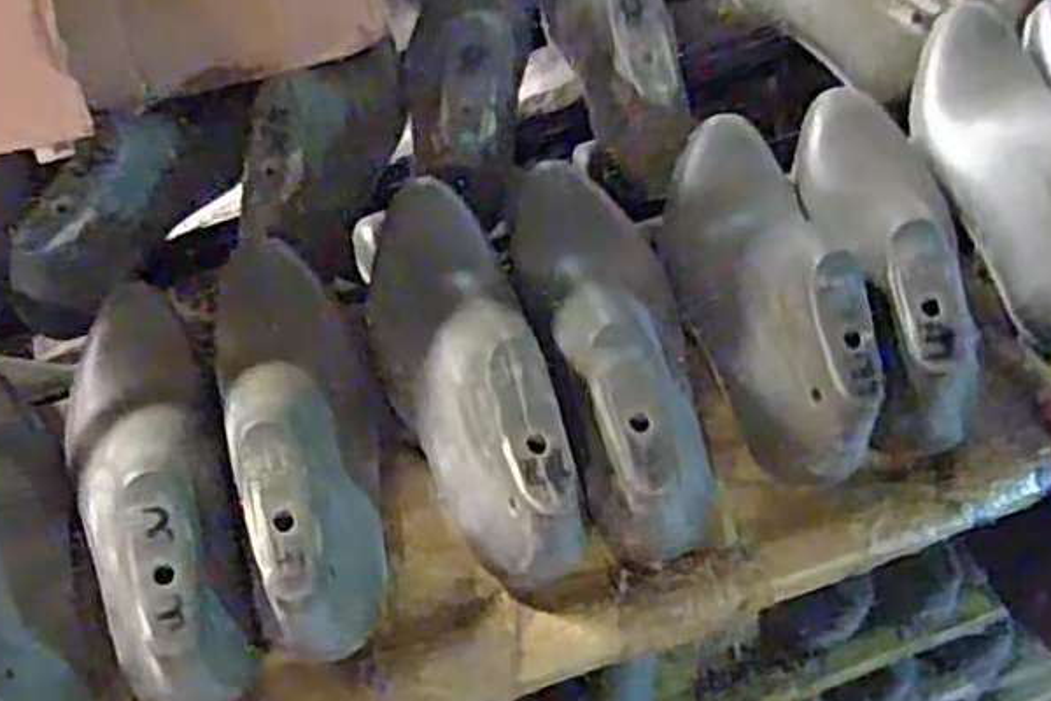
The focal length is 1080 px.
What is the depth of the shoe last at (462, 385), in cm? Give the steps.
Endpoints: (391, 198), (571, 578)
True size: about 20.4 cm
Apparent size = sqrt((571 - 391)^2 + (578 - 198)^2) = 420 px
Distance = focal length * true size / apparent size = 1080 * 20.4 / 420 = 52.5 cm
